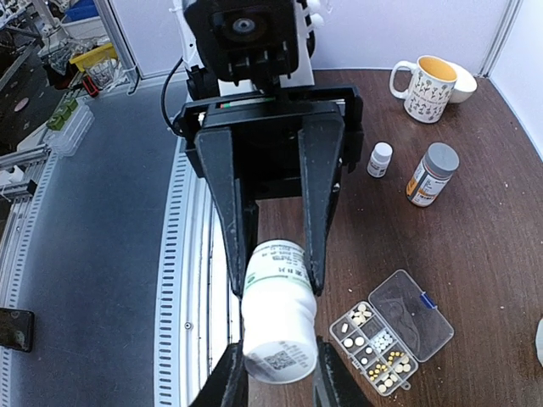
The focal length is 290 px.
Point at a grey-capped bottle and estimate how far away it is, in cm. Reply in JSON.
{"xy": [431, 174], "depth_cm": 37.1}
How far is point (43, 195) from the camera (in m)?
0.50
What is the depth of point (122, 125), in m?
0.58
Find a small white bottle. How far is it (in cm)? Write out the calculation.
Position in the image: (380, 158)
Opposite edges: (369, 156), (390, 163)
Apparent span = sqrt((390 - 369)^2 + (163 - 156)^2) = 22 px
Actual span: about 3.5 cm
Depth = focal length * actual span / apparent span = 290 * 3.5 / 22 = 46.1 cm
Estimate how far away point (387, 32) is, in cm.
59.8
